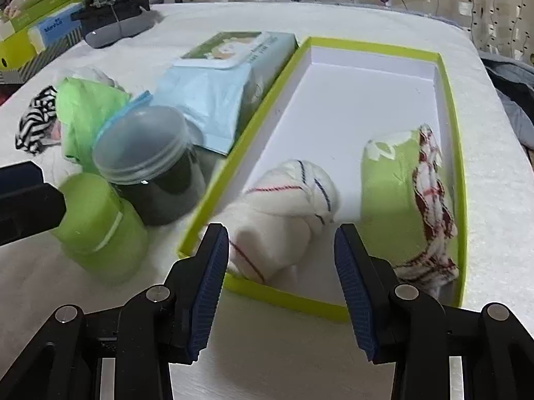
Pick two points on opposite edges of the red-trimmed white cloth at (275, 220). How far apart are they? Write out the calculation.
Real size ≈ 4.6 cm
Edges: (249, 189), (304, 254)
Size in the image = √((304 - 249)² + (254 - 189)²) = 85 px
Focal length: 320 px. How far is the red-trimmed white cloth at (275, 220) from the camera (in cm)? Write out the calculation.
Distance = focal length × real size / size in the image = 320 × 4.6 / 85 = 17.3 cm
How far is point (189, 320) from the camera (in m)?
0.07
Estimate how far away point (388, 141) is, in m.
0.21
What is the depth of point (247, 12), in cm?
52.4
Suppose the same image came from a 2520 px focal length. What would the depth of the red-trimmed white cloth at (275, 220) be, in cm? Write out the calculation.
Distance = focal length × real size / size in the image = 2520 × 4.6 / 85 = 136.4 cm
